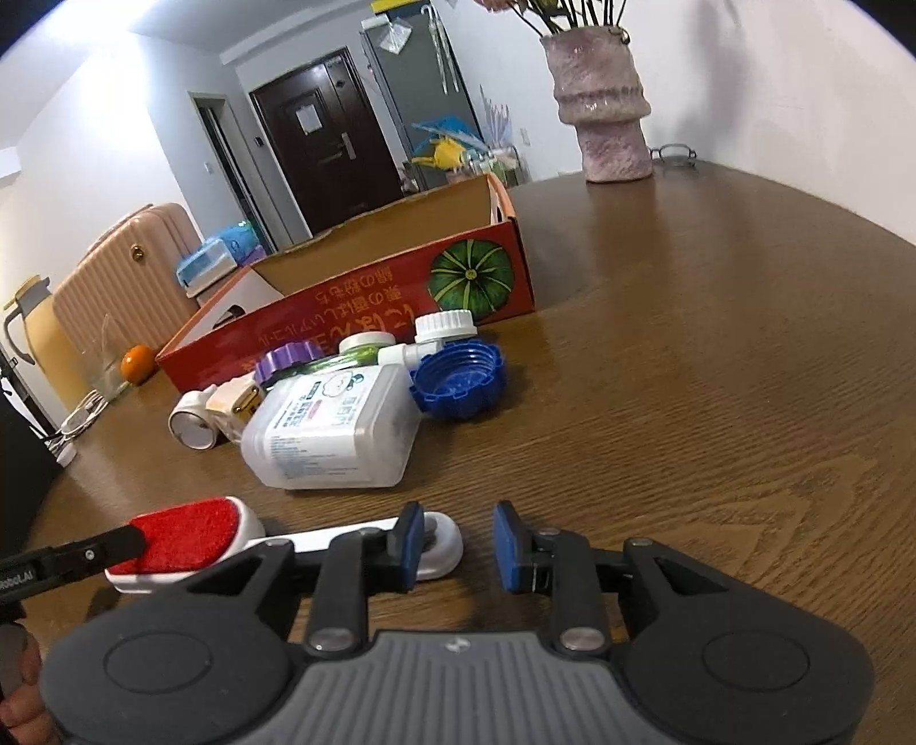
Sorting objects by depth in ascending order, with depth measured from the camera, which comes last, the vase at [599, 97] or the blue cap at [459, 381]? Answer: the vase
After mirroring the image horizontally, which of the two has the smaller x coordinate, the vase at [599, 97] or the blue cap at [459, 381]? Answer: the vase
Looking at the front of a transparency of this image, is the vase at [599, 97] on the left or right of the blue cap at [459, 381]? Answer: right
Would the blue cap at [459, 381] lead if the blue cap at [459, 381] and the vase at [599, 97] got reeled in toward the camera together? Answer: yes
